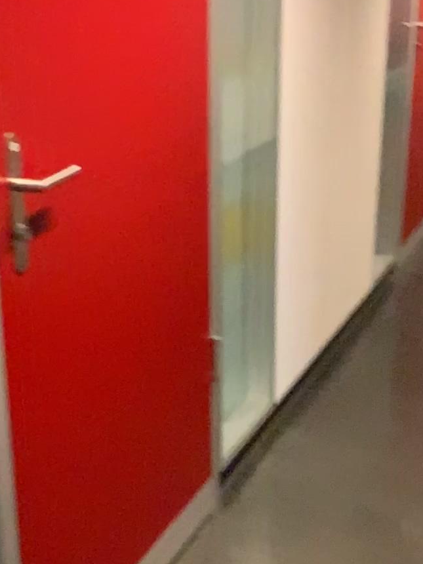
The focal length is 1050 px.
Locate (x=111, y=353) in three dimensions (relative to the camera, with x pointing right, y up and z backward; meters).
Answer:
(-0.20, -0.14, -2.13)

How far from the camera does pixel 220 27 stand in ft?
9.34

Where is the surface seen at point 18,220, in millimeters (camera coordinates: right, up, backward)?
(-320, 103, -1732)

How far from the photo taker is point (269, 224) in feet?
9.84

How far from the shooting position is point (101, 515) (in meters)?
2.18

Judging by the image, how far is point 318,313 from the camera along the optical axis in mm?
3699

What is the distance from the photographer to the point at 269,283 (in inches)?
121

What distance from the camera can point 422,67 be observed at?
5.00 meters

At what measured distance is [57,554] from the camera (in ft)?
6.57

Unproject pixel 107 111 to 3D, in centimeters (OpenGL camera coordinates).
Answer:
(-20, 32, -200)

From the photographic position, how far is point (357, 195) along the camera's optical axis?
4050 millimetres

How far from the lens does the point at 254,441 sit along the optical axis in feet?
10.2
